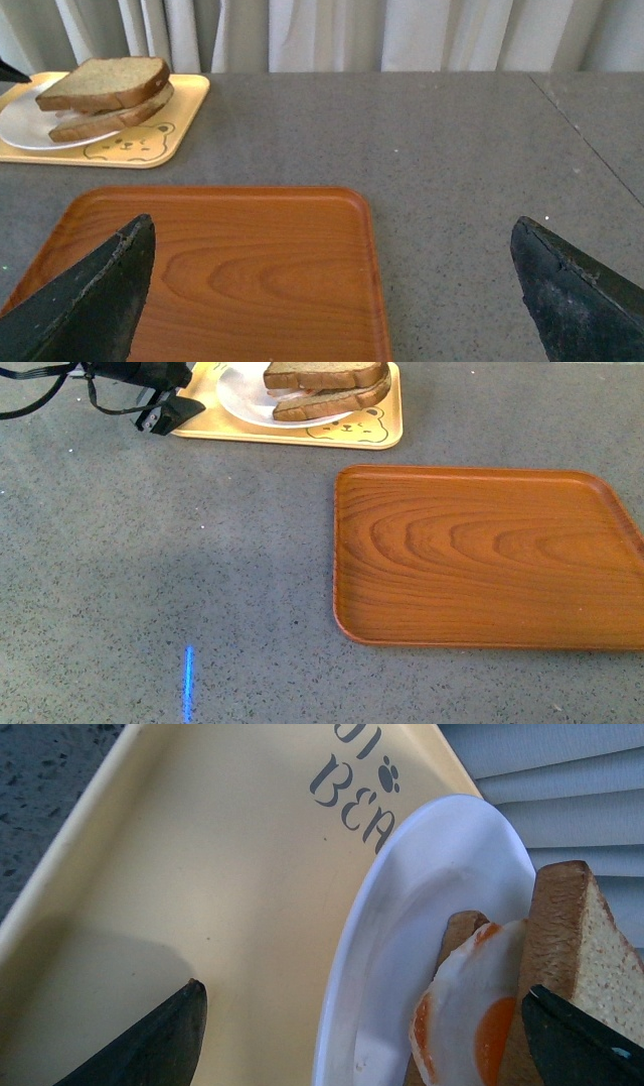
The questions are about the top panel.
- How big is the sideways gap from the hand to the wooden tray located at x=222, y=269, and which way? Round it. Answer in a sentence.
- The side-to-side move that centers the gripper on the wooden tray located at x=222, y=269 is 7 cm to the left.
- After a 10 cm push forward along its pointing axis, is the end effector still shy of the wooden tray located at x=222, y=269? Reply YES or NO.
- YES
